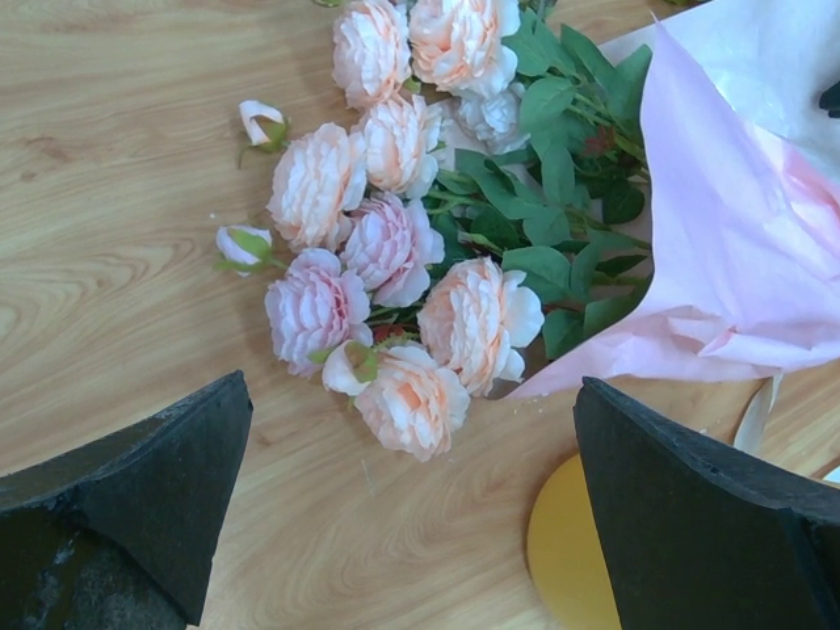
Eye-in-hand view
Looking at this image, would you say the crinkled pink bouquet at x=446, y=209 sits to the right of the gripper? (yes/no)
yes

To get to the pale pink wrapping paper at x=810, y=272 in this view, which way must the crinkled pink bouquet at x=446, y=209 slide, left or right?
right

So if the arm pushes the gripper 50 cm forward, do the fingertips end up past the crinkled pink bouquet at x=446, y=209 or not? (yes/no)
yes

